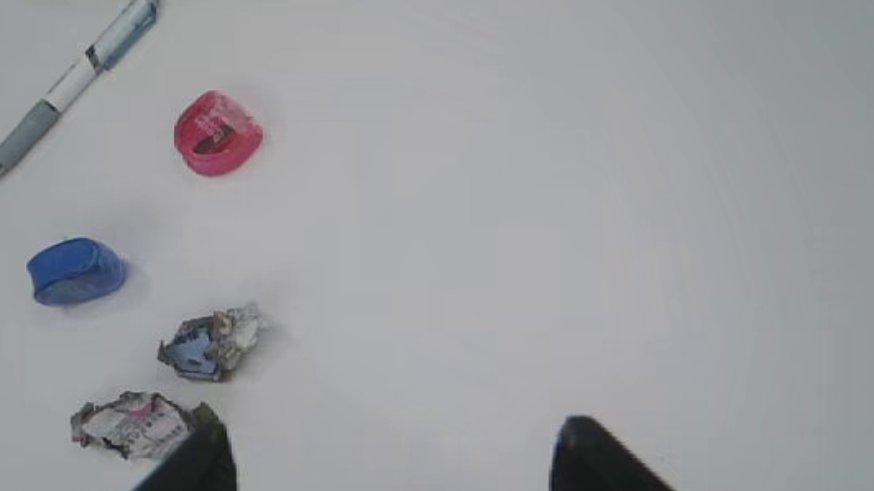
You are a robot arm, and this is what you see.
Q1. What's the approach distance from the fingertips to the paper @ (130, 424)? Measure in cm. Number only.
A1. 20.1

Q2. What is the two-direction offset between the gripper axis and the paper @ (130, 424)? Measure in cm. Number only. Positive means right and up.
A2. (-11.0, -13.5)

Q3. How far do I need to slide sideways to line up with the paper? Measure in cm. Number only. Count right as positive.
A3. -11.0

